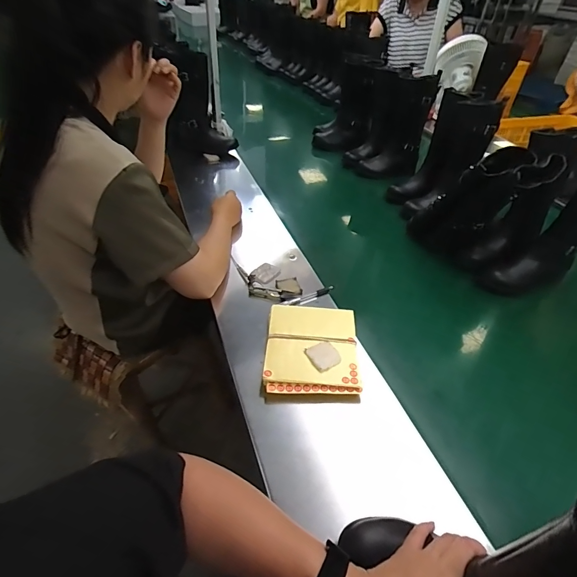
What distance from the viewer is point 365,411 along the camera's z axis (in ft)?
1.950

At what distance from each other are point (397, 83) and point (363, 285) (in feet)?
2.337

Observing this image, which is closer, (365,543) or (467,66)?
(365,543)

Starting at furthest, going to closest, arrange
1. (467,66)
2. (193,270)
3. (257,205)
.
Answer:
(257,205)
(467,66)
(193,270)

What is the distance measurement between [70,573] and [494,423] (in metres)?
0.590

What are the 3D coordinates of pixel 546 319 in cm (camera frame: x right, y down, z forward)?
(92.3, 11.1, 129.7)

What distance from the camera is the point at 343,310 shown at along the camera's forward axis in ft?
2.322

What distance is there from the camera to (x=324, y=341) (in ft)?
2.101

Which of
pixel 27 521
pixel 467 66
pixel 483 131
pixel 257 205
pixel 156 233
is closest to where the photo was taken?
pixel 27 521

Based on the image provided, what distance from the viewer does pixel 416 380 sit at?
2.108ft

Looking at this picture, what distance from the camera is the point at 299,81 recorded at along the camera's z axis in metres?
2.087

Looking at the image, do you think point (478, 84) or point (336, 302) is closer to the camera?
point (336, 302)

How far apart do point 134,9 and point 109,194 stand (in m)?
0.306

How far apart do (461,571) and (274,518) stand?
0.174 metres

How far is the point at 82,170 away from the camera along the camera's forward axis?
1.954 ft

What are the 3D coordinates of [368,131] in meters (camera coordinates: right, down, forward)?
(0.289, -0.566, 1.308)

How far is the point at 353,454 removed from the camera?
554mm

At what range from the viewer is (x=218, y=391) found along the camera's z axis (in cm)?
125.2

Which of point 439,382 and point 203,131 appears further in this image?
point 203,131

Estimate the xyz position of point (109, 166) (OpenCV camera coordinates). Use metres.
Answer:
(-0.322, -0.219, 0.653)

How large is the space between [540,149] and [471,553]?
0.727m

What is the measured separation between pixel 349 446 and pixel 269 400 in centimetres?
14.4

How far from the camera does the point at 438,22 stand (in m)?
1.412
